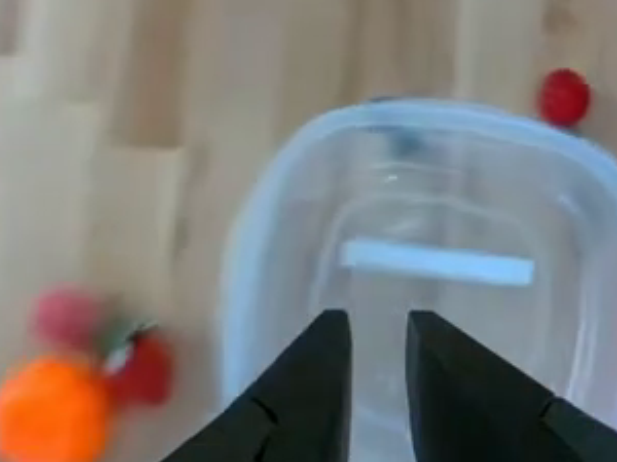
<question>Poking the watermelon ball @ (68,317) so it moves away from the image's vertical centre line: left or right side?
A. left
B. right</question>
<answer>B</answer>
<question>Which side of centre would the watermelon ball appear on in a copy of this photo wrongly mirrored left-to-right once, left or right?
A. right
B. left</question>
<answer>A</answer>
